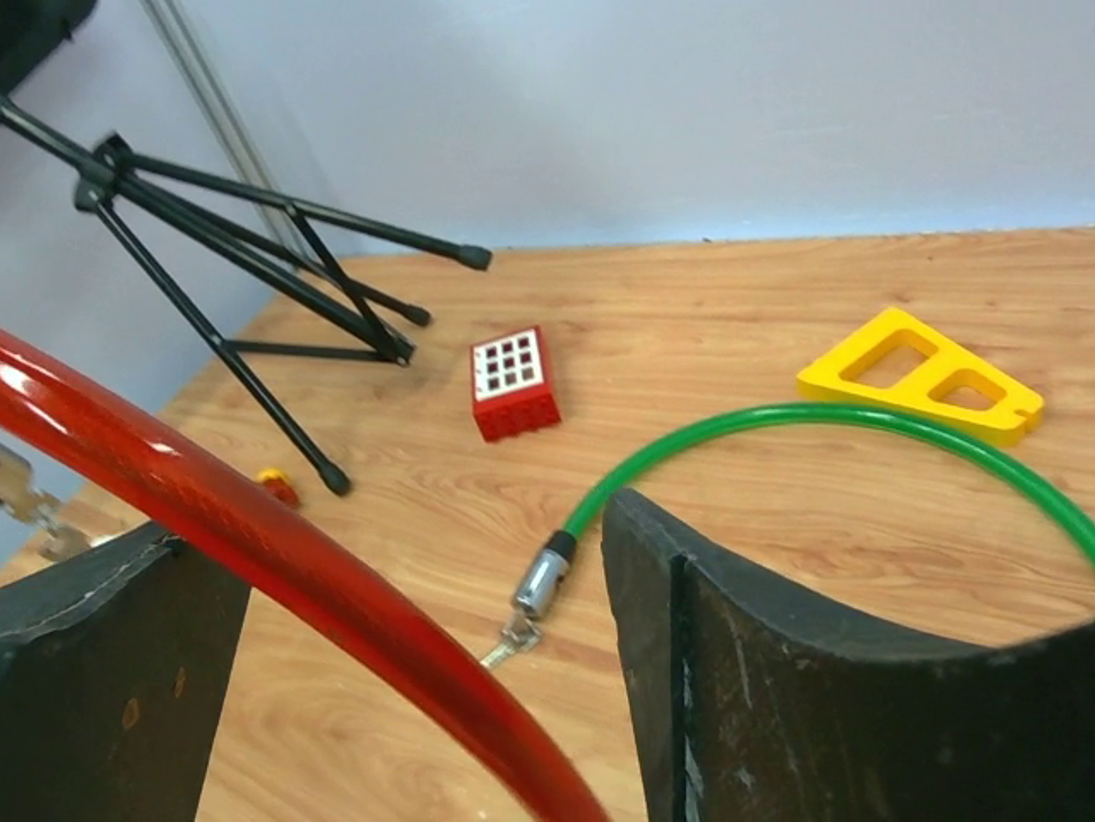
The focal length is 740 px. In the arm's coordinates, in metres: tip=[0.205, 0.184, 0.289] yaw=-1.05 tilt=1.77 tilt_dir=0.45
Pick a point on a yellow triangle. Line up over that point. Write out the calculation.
Yellow triangle: pixel (955, 369)
Where the gripper would land: below the image
Error right in the image ~ 0.241 m
Error up in the image ~ 0.272 m
Image right, in the arm's axes = (cos(yaw), sin(yaw)) = (cos(-1.05), sin(-1.05)) = (0.498, -0.867)
Image up, in the arm's axes = (-sin(yaw), cos(yaw)) = (0.867, 0.498)
Move = error right * image right + error up * image up = 0.241 * (0.498, -0.867) + 0.272 * (0.867, 0.498) = (0.356, -0.073) m
New position = tip + move = (0.205, 0.184) + (0.356, -0.073) = (0.561, 0.111) m
Distance to move = sqrt(0.356**2 + (-0.073)**2) = 0.363 m
Lined up to begin with (within 0.02 m)? 0.363 >= 0.02, so no
